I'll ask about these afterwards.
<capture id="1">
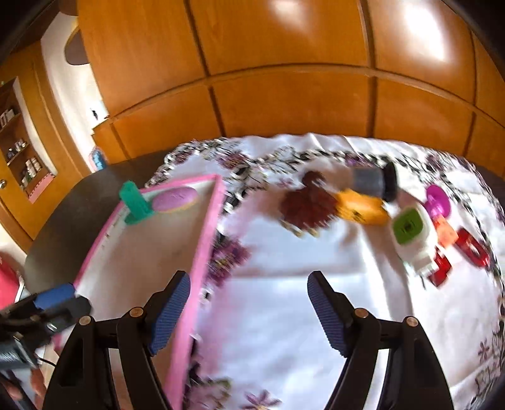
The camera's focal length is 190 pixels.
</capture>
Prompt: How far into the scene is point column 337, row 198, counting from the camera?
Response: 20.6 centimetres

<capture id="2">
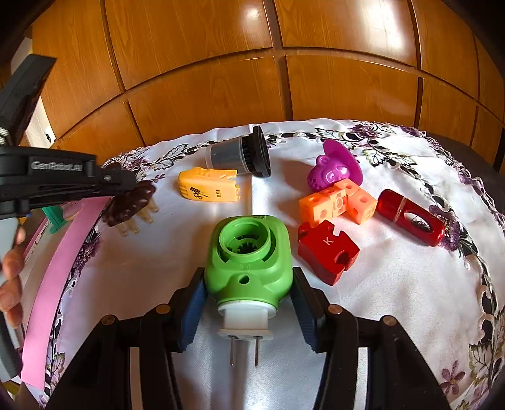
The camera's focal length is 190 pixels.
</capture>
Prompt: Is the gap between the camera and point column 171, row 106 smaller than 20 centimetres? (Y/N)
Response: N

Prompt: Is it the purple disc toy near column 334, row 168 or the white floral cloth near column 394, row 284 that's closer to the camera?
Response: The white floral cloth

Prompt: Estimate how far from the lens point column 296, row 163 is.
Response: 22.7 centimetres

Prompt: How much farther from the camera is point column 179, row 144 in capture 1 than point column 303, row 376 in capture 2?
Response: 44.7 centimetres

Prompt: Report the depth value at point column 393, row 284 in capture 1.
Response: 14.3 centimetres

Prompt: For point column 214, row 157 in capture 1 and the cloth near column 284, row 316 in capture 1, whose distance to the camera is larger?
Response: Point column 214, row 157 in capture 1

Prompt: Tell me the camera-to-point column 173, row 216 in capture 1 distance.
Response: 26.7 centimetres

